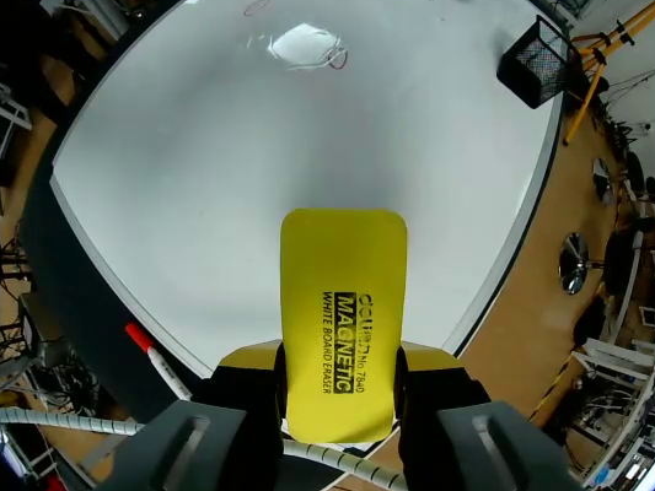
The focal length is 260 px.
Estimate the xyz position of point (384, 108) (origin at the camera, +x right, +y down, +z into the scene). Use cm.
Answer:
(5.4, -13.3, 22.3)

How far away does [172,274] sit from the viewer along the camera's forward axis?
21.8 centimetres

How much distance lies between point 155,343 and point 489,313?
0.359 m

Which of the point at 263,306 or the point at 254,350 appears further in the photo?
the point at 263,306

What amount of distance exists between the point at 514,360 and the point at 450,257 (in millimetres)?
173

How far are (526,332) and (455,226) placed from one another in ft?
0.569

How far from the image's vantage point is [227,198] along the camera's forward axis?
0.721 feet

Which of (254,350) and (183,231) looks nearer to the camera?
(254,350)

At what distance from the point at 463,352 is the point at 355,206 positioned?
0.628 ft

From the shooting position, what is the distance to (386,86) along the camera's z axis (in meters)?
0.223

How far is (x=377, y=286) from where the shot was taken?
9.0 centimetres

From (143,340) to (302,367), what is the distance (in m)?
0.235

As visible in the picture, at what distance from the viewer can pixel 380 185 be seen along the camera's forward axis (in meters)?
0.222

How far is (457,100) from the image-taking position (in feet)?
0.737

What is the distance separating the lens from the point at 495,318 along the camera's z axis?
9.15 inches

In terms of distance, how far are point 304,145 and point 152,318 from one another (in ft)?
0.759

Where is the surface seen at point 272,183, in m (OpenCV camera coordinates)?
(-0.049, -0.054, 0.221)

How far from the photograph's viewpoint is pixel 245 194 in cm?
22.0

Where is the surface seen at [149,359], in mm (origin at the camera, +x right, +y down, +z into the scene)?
(-198, 127, 216)

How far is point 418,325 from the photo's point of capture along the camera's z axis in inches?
8.72
